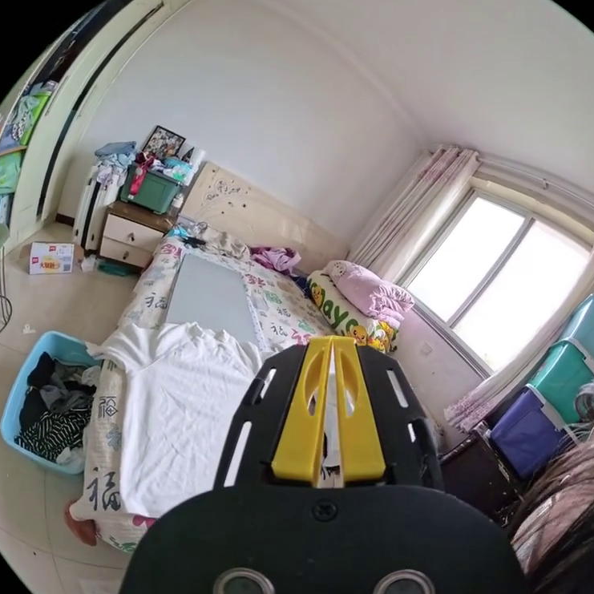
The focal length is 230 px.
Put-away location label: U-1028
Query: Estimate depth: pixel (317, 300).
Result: 7.4 ft
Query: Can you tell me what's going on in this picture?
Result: A gripper with yellow and black fingers is held in front of a bed with a white shirt laid out on it, in a cluttered room with a laundry basket, storage bins and a bright window.
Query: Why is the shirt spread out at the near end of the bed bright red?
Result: The shirt spread out there is actually white, not red.
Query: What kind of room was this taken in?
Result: It was taken in a bedroom.
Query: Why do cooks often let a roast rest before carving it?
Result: Resting helps the meat hold on to more of its juices when it is cut.
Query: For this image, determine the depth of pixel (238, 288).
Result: 5.5 ft
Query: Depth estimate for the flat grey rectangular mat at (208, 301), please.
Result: 4.3 ft
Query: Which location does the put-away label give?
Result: U-1028
